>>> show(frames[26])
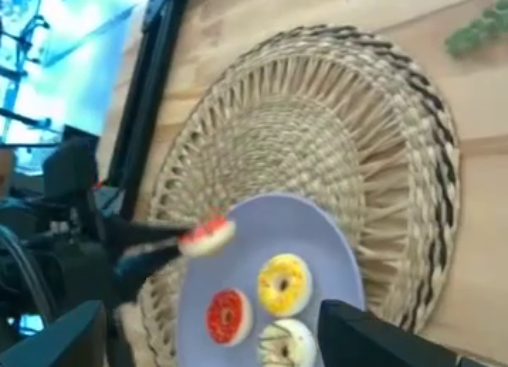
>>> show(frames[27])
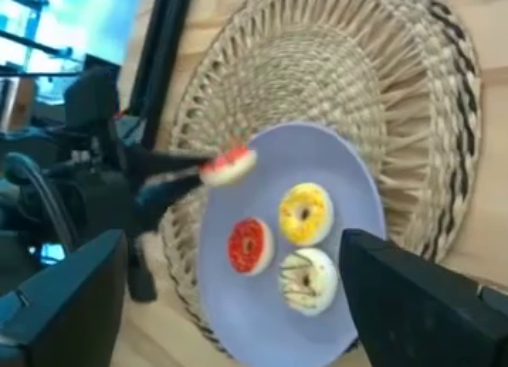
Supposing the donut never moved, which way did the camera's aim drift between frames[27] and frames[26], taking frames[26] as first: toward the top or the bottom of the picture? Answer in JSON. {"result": "the bottom"}
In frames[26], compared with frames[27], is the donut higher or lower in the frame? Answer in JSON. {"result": "lower"}
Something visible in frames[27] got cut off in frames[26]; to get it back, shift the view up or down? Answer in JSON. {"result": "down"}
